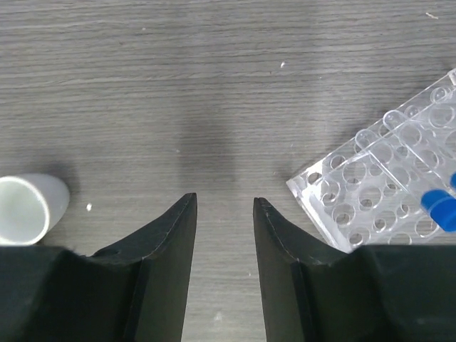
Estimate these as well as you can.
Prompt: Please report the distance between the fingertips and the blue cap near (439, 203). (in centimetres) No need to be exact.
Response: 10

